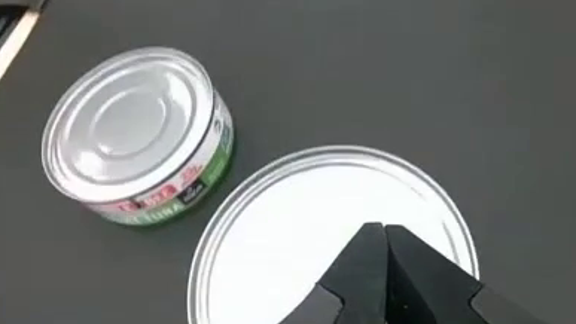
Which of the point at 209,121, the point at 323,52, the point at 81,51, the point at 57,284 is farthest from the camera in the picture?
the point at 81,51

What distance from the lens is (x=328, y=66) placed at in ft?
0.859

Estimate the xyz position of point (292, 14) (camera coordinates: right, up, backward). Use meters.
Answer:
(0.004, 0.088, -0.289)

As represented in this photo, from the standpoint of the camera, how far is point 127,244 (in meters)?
0.242

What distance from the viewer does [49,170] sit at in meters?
0.233

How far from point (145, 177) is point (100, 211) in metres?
0.031

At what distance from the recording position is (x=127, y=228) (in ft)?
0.809

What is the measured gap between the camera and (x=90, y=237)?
0.250 metres

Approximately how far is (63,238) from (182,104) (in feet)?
0.308

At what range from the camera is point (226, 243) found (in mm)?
155

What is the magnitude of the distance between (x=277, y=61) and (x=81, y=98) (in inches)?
4.03

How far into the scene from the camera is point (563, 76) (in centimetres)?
21.9

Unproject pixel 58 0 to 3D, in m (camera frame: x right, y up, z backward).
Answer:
(-0.160, 0.114, -0.357)

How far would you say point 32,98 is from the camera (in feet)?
1.027

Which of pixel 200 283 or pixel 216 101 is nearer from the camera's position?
pixel 200 283

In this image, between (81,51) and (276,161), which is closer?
(276,161)

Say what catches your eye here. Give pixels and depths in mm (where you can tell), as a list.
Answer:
- white-topped tin [332,247]
- silver-topped tin [136,135]: 231 mm

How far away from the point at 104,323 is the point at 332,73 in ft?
0.535
